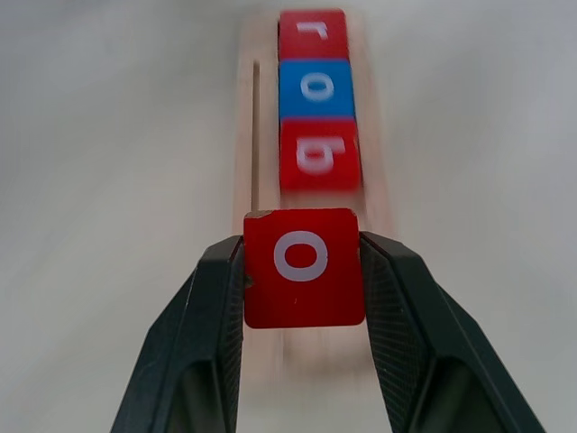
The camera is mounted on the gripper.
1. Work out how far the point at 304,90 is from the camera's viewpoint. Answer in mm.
about 156 millimeters
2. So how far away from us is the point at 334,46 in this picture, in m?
about 0.166 meters
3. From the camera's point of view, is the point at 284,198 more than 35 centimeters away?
nope
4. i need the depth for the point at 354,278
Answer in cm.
about 9.6 centimeters
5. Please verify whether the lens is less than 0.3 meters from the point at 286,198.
yep
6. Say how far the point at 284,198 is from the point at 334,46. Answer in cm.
about 7.8 centimeters
